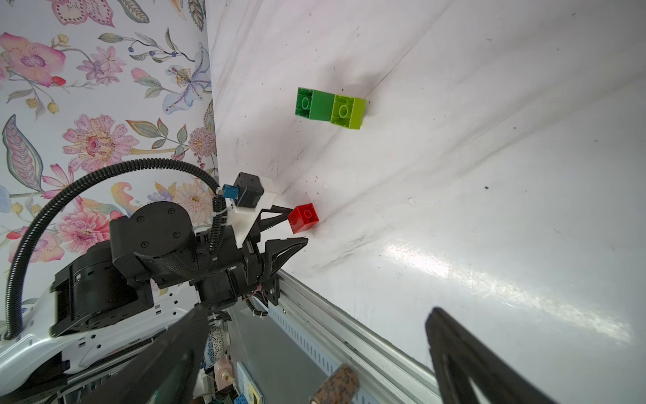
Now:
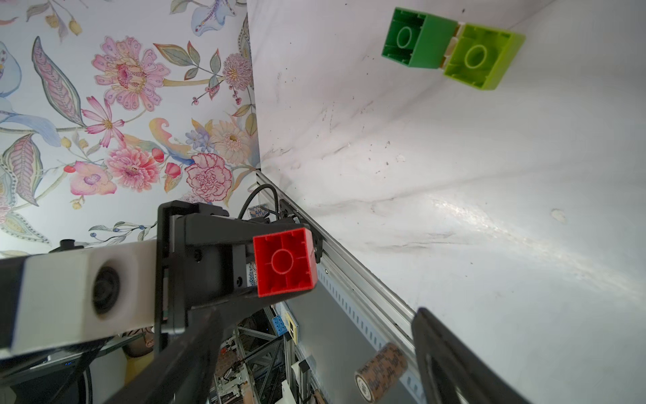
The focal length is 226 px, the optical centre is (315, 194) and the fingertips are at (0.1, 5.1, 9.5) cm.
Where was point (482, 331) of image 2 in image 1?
[398, 313]
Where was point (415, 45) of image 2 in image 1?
[310, 107]
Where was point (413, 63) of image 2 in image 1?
[311, 117]
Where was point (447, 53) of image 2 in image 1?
[333, 111]
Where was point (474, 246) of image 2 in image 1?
[378, 240]
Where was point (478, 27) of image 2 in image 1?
[341, 95]
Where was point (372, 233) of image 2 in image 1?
[316, 256]
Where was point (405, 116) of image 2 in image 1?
[324, 156]
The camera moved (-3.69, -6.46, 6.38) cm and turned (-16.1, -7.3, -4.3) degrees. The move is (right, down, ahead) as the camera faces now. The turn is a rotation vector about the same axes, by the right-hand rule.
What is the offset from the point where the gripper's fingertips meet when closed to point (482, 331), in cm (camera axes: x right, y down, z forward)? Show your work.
Match in image 1: (398, 313)
Lens distortion: small
With the camera's turn undone = (398, 313) rotated by (16.1, 7.3, 4.3) degrees = (415, 251)
Shift in y = 251 - 331 = -80 px
Pixels from centre = 251 - 194 = 57 px
Depth = (focal length * move down - pixels from centre * move ahead) / shift = (226 * (-6.46) - 57 * 6.38) / (-80) = (-1459.96 - 363.66) / (-80) = -1823.62 / (-80) = 22.8 cm
Right of the camera: about 16.9 cm
Down from the camera: about 13.0 cm
From the fingertips = (right, down, depth) - fingertips = (16.9, 13.0, 22.8) - (0.1, 5.1, 9.5) = (16.8, 7.9, 13.3) cm
Between the fingers? no
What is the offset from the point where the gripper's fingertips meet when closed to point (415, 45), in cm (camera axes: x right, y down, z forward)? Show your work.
Match in image 1: (310, 107)
Lens distortion: small
With the camera's turn undone = (310, 107) rotated by (16.1, 7.3, 4.3) degrees = (351, 23)
Shift in x = 351 - 415 = -64 px
Pixels from centre = 351 - 315 = 36 px
Depth = (focal length * move right - pixels from centre * move ahead) / shift = (226 * (-3.69) - 36 * 6.38) / (-64) = (-833.94 - 229.68) / (-64) = -1063.62 / (-64) = 16.6 cm
Right of the camera: about 7.4 cm
Down from the camera: about -10.1 cm
From the fingertips = (right, down, depth) - fingertips = (7.4, -10.1, 16.6) - (0.1, 5.1, 9.5) = (7.3, -15.2, 7.1) cm
Between the fingers? no
